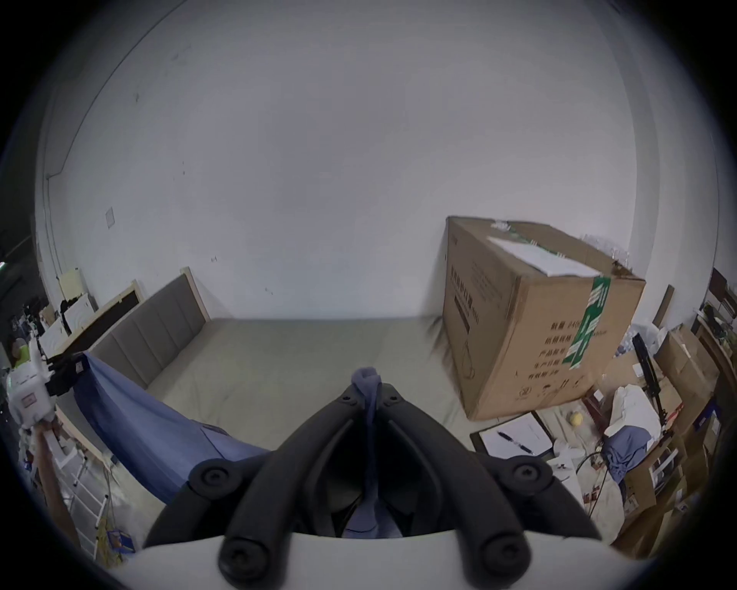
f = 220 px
Operator: Say how much deeper pixel x=403, y=264 sits than pixel x=313, y=434.
[a] 1495 mm [b] 931 mm
Robot: b
Operator: Which of pixel x=304, y=283 or pixel x=359, y=164 is the shorter distance from the camera?
[a] pixel x=359, y=164 [b] pixel x=304, y=283
Robot: a
Operator: From where this photo was taken, how far away is pixel x=478, y=219?
[a] 844 mm [b] 1217 mm [c] 586 mm [d] 1753 mm
Robot: a
Operator: Please report the distance between the lens and pixel x=320, y=272.
[a] 1710 mm [b] 1052 mm [c] 647 mm
Robot: b
Operator: Let me know the depth of pixel x=437, y=285.
[a] 1029 mm [b] 672 mm [c] 439 mm
Robot: a
Operator: What is the distance between pixel x=313, y=434 and pixel x=320, y=272, measured point to point?
[a] 1022 mm [b] 510 mm [c] 127 mm [d] 254 mm
Robot: a
